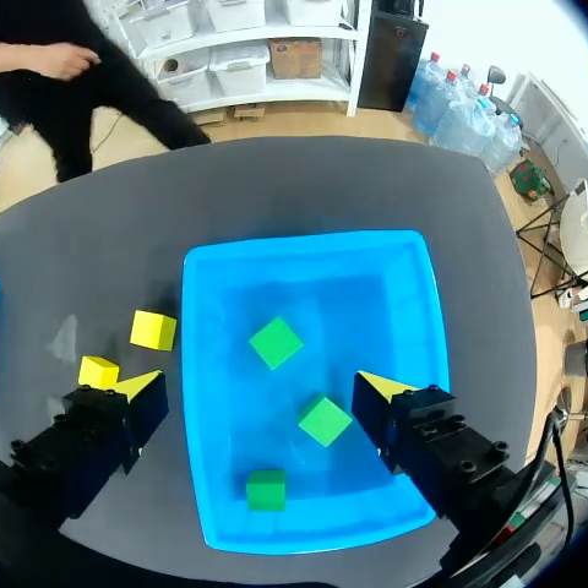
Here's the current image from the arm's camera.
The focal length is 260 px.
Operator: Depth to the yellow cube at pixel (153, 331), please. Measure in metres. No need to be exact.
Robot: 0.20 m.
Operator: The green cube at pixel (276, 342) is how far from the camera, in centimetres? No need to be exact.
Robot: 18 cm.
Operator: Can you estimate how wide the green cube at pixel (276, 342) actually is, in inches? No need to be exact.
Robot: 1 in.
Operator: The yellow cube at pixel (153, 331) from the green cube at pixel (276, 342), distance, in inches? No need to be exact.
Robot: 4 in.
